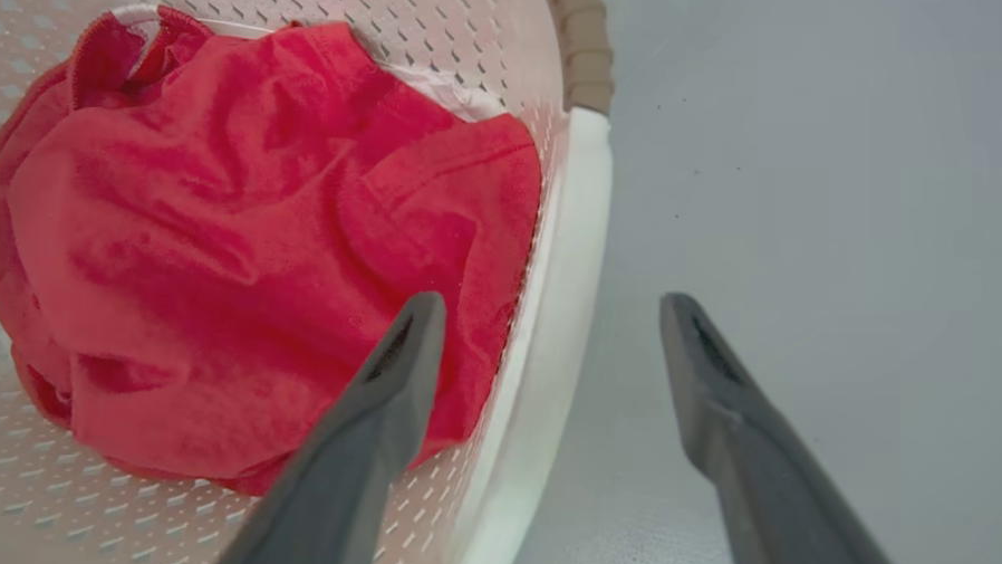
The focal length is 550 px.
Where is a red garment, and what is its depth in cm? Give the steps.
Location: (233, 192)
Edges: (207, 478), (288, 29)
Size in the image = sqrt((288 - 207)^2 + (478 - 29)^2) = 456 px
Actual size ≈ 19.8 cm
Depth = focal length * actual size / size in the image = 550 * 19.8 / 456 = 23.9 cm
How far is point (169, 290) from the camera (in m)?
0.21
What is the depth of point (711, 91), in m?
0.27
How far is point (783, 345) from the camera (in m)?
0.27
